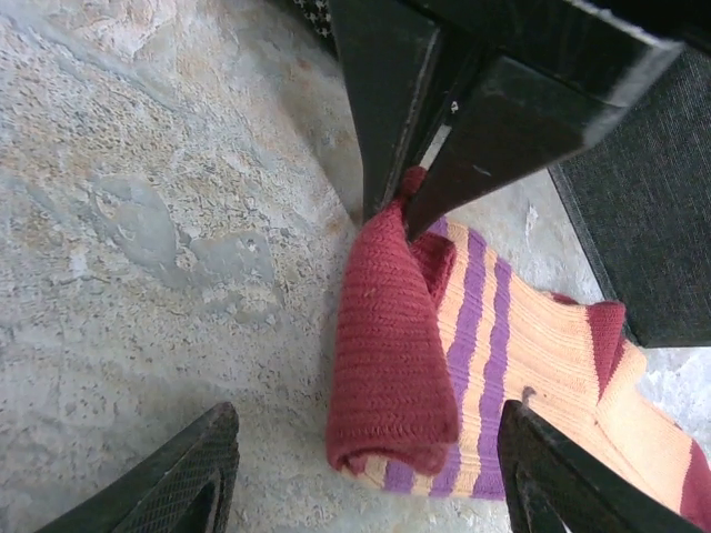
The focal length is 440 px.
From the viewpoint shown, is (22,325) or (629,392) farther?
(629,392)

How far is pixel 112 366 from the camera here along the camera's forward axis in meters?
0.09

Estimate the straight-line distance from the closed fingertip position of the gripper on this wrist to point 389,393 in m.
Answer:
0.009

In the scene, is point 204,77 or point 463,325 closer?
point 204,77

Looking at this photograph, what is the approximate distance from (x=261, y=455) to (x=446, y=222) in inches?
3.79

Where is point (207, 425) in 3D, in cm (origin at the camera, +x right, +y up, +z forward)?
(-2.8, -2.9, 7.9)

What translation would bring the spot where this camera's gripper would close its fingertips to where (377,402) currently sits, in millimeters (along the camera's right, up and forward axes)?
(2, 4, 3)

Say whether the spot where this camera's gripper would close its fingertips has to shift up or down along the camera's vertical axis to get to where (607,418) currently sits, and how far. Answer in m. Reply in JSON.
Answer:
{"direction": "down", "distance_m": 0.037}

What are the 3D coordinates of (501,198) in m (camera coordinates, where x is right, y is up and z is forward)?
(0.068, 0.033, 0.209)

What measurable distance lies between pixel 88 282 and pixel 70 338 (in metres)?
0.01

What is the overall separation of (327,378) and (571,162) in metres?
0.20

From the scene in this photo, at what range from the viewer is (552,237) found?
23.7cm

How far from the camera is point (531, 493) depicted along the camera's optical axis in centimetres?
8.1

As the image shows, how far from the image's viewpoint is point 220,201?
0.11 m

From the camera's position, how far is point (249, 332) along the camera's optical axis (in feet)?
0.36

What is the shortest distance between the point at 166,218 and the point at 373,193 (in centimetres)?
5.2

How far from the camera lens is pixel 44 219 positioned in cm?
8.7

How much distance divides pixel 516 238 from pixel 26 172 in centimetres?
18.9

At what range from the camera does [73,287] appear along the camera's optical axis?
0.09 metres

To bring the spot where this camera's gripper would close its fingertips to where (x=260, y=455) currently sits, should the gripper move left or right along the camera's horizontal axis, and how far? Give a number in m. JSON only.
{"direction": "left", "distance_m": 0.026}

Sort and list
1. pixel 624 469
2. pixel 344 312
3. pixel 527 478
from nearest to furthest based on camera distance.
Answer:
1. pixel 527 478
2. pixel 344 312
3. pixel 624 469

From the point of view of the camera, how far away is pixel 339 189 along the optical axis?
14.2 centimetres

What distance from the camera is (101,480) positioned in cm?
8.5

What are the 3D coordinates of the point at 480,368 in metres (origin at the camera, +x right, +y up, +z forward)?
(0.043, -0.036, 0.154)

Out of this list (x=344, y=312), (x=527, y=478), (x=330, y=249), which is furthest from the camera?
(x=330, y=249)

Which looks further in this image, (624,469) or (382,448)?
(624,469)

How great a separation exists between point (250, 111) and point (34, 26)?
5.1 cm
